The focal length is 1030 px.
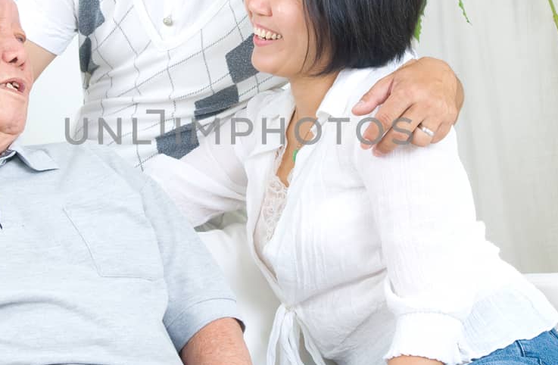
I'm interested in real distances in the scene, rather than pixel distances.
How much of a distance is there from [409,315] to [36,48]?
914mm

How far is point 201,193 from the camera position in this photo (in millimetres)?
1728

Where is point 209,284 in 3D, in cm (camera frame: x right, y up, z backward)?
(-9, -13, -136)

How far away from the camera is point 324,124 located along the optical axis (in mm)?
1481

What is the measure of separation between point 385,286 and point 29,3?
35.9 inches

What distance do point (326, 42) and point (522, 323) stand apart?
48cm

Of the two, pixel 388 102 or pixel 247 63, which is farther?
pixel 247 63

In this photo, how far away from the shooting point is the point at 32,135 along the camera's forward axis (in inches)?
110

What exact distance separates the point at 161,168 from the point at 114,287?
0.53 metres

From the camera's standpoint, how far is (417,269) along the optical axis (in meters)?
1.32

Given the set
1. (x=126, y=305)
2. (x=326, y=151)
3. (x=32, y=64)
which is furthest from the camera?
(x=32, y=64)

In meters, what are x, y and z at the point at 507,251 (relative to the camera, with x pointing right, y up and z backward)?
(0.61, -0.18, -2.81)

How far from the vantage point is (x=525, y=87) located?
2705 mm

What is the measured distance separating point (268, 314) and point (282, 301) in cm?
9

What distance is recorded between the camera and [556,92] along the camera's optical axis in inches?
103

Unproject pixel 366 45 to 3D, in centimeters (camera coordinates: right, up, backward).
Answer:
(13, 20, -150)

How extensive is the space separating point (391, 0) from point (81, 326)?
0.65 metres

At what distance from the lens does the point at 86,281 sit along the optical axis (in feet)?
3.99

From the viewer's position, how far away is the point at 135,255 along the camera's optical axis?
1.29m

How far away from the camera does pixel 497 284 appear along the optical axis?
1424mm

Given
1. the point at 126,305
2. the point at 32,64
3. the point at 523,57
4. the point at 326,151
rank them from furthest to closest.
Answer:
the point at 523,57 > the point at 32,64 > the point at 326,151 > the point at 126,305

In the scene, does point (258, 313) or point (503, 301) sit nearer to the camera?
point (503, 301)

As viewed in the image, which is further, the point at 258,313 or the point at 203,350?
the point at 258,313
